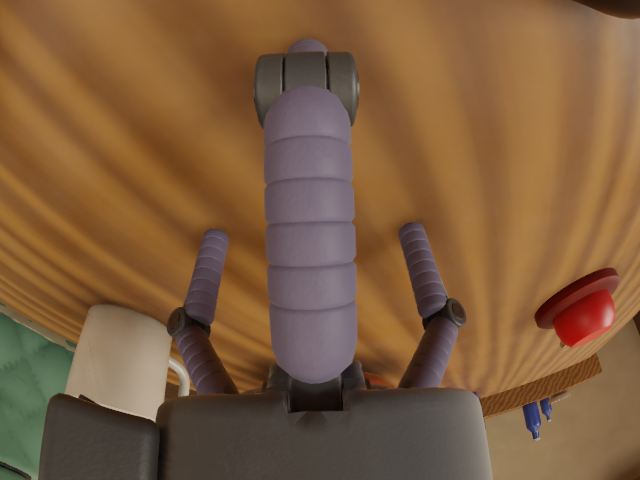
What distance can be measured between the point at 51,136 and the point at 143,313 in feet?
0.551

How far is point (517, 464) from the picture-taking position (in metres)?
1.930

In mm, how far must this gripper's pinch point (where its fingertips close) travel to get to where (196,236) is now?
68

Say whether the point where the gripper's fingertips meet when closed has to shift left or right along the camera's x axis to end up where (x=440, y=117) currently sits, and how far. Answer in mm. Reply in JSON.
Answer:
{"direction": "right", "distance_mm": 49}

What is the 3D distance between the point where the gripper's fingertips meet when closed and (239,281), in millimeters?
88

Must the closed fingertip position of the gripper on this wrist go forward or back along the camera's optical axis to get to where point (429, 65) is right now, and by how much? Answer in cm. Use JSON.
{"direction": "back", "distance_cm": 4.3}

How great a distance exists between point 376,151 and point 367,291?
11.0 centimetres

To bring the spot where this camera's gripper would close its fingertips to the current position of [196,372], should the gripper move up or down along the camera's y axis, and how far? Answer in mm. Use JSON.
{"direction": "down", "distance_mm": 70}

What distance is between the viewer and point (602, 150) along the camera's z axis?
108mm

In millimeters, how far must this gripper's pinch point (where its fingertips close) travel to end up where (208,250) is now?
57

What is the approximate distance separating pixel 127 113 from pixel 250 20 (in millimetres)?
59

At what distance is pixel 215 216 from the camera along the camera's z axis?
141mm

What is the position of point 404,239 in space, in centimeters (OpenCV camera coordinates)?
(4.1, 0.0, 14.5)

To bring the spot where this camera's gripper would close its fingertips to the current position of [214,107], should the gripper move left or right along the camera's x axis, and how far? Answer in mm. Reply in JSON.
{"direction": "left", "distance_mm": 34}

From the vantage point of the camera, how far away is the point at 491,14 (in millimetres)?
70

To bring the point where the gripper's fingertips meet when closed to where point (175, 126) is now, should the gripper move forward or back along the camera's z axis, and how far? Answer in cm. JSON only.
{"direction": "back", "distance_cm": 2.9}

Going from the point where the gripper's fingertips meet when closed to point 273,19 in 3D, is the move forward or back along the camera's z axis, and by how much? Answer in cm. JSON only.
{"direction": "back", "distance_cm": 5.5}

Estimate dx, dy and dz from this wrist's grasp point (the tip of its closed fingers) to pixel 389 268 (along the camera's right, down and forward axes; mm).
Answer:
(46, 40, 50)

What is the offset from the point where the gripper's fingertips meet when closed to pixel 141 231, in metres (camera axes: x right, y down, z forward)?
(-0.093, 0.018, 0.016)

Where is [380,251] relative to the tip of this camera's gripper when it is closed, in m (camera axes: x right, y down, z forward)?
(0.037, 0.029, 0.036)
